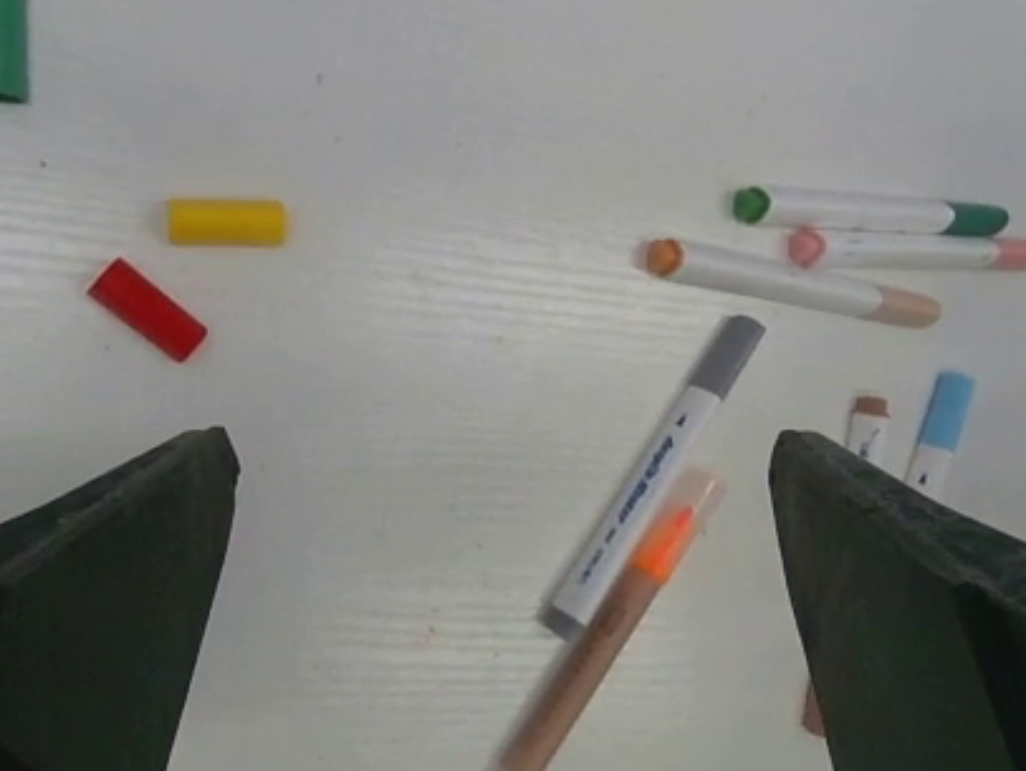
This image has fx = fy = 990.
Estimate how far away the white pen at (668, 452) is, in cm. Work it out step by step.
True span ≈ 12.0 cm
Edge pixels: (558, 630), (751, 319)
Span in the image = sqrt((751 - 558)^2 + (630 - 319)^2) = 366 px
Distance from the camera = focal length * true span / span in the image = 990 * 12.0 / 366 = 32.5 cm
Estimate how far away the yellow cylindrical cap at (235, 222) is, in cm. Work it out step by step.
True span ≈ 3.1 cm
Edge pixels: (168, 222), (289, 222)
Span in the image = 289 - 168 = 121 px
Distance from the camera = focal length * true span / span in the image = 990 * 3.1 / 121 = 25.4 cm
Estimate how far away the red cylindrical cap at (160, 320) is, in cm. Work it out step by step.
True span ≈ 3.0 cm
Edge pixels: (101, 273), (193, 347)
Span in the image = sqrt((193 - 101)^2 + (347 - 273)^2) = 118 px
Distance from the camera = focal length * true span / span in the image = 990 * 3.0 / 118 = 25.2 cm
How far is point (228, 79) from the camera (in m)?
0.272
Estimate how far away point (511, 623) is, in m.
0.307
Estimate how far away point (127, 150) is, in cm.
26.1
